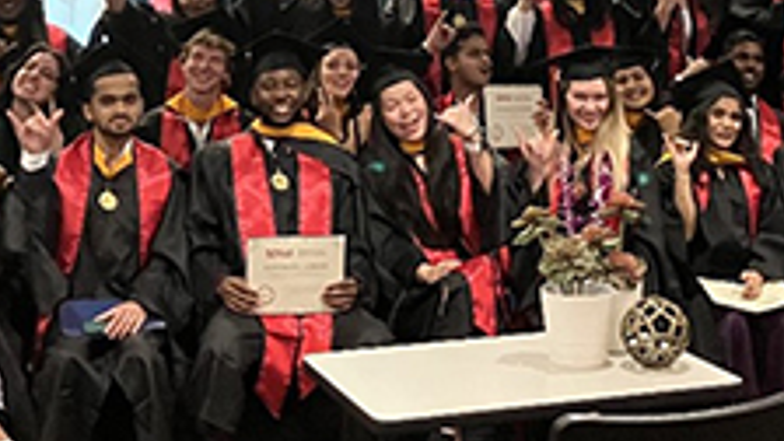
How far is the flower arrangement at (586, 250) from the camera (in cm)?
294.6
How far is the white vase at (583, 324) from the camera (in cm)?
293.9
